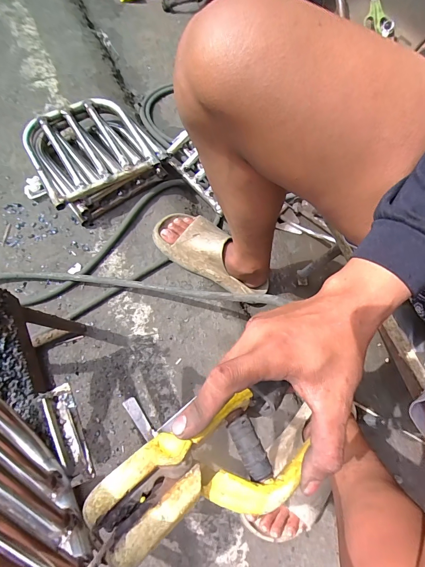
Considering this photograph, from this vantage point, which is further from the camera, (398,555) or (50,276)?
(50,276)

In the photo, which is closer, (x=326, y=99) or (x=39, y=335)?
(x=326, y=99)

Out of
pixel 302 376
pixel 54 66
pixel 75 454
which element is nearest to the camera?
pixel 302 376

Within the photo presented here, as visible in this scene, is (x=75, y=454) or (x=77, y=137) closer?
(x=75, y=454)

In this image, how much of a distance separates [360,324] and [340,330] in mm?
18

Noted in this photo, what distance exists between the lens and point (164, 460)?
187 mm

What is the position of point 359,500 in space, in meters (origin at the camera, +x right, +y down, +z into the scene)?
(0.152, 0.225, 0.321)

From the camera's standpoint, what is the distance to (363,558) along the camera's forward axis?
26.2 cm

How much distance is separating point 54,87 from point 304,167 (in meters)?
0.893

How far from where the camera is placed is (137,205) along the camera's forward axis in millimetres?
742

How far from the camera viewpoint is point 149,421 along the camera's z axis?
0.583 meters

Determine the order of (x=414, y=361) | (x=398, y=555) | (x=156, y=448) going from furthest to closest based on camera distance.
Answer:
(x=414, y=361), (x=398, y=555), (x=156, y=448)

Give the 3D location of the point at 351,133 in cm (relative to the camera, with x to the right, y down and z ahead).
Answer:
(12.3, -13.2, 27.3)

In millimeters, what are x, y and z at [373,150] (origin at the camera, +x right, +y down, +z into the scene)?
(147, -122, 282)

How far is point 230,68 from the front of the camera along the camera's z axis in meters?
0.242

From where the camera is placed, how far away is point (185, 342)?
0.649m

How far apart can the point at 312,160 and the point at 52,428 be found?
1.306 ft

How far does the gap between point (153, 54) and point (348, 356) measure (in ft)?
3.977

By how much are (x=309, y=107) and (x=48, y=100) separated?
2.850 ft

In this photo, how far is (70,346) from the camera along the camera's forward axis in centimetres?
62.3

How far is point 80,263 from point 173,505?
61.0 cm

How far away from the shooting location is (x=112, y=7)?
1081mm

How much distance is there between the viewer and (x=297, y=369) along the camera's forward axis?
0.219 m
